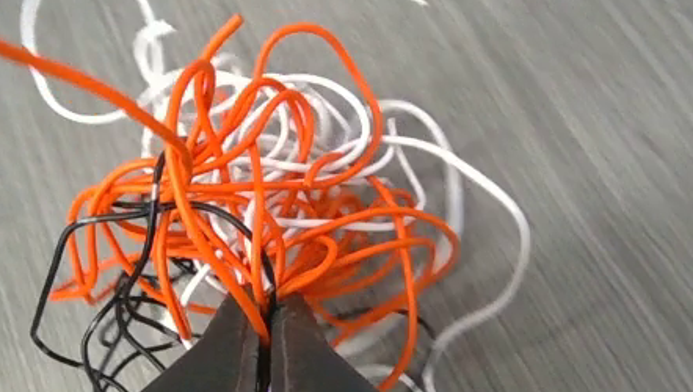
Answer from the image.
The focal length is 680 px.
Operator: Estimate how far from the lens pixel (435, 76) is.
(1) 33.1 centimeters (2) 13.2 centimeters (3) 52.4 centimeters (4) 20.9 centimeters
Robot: (4) 20.9 centimeters
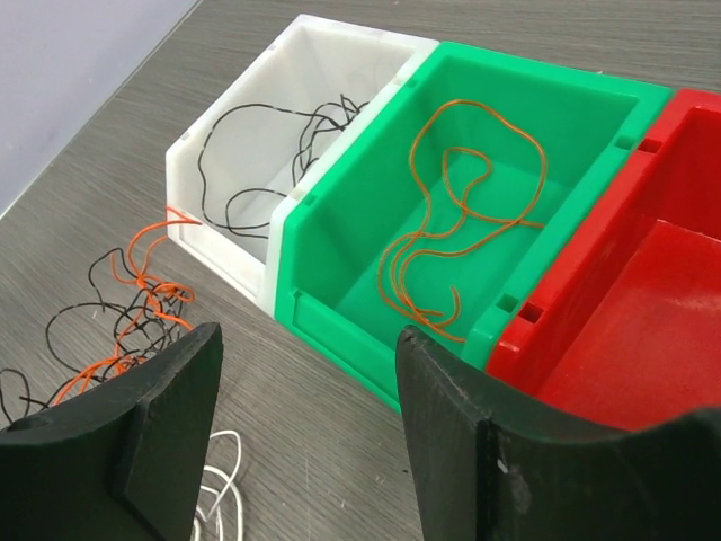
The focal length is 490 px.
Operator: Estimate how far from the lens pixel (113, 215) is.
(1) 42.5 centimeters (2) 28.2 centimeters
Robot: (1) 42.5 centimeters
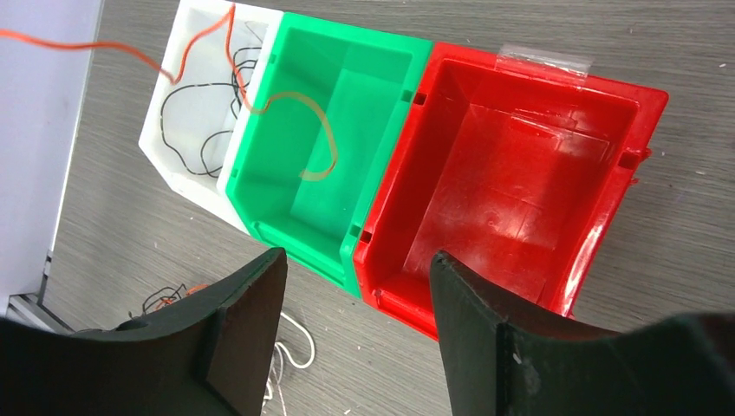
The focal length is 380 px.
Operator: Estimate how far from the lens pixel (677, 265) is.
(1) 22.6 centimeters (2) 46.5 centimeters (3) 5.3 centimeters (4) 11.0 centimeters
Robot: (1) 22.6 centimeters
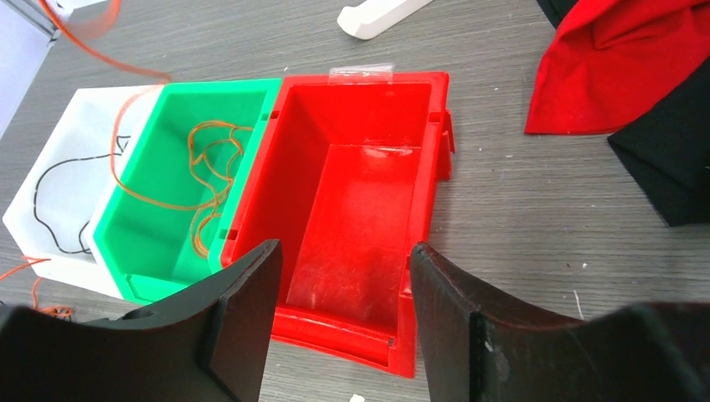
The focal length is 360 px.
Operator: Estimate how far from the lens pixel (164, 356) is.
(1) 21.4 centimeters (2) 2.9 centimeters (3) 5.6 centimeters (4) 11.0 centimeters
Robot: (3) 5.6 centimeters
